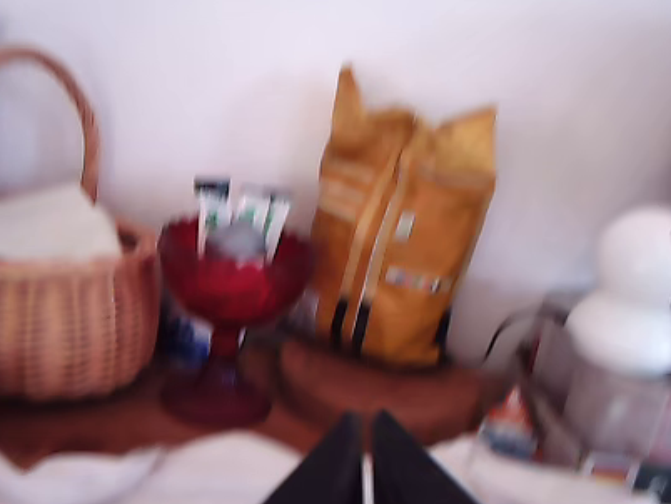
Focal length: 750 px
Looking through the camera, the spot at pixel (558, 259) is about 78.3 centimetres away.
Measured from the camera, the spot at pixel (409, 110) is 64.5 centimetres away.
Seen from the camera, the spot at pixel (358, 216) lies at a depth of 68.8 centimetres.
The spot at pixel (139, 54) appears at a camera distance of 67.8 centimetres.
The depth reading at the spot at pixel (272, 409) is 65.8 centimetres.
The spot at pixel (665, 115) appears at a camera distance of 73.6 centimetres.
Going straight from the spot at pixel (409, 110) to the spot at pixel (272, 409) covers 28.5 centimetres.
